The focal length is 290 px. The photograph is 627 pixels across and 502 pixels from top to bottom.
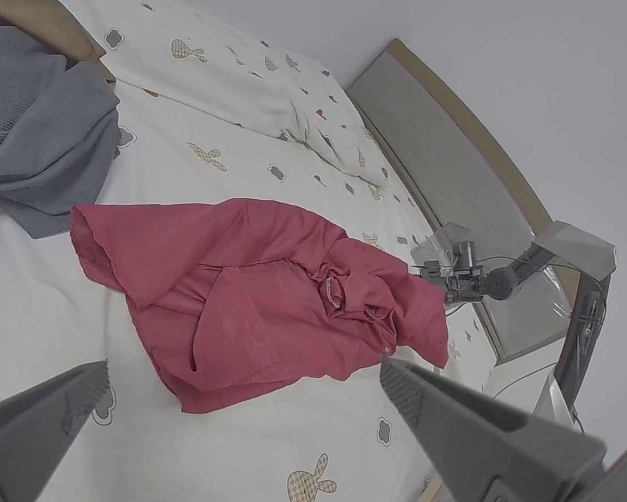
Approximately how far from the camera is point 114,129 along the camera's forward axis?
257 mm

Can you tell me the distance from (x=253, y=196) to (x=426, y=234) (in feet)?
2.70

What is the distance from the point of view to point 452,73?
49.13 inches

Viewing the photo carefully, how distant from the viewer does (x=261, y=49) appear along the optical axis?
813 millimetres

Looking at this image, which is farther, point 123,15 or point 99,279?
point 123,15

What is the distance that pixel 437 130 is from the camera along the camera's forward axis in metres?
1.20

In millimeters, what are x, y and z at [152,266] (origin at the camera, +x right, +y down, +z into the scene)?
(-159, 18, 259)

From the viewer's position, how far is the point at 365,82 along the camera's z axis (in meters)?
1.39

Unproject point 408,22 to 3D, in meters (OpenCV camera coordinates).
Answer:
(0.547, -1.118, 1.210)

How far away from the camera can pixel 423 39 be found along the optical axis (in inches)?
51.15

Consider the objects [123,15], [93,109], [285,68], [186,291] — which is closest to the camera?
[93,109]

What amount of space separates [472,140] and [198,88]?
1.10 meters

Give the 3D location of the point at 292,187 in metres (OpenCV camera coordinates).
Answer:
(-0.042, -0.138, 0.621)

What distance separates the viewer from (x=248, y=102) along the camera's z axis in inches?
23.72

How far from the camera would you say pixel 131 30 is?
409mm

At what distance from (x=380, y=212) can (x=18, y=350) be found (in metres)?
0.89

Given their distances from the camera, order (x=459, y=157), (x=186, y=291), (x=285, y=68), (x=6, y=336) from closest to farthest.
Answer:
(x=6, y=336) < (x=186, y=291) < (x=285, y=68) < (x=459, y=157)

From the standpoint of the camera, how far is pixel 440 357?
21.24 inches

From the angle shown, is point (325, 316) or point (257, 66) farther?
point (257, 66)

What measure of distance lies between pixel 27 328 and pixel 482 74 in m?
1.71

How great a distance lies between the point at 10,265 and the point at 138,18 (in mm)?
585

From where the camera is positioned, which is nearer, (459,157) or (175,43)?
(175,43)

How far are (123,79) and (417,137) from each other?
3.961 ft
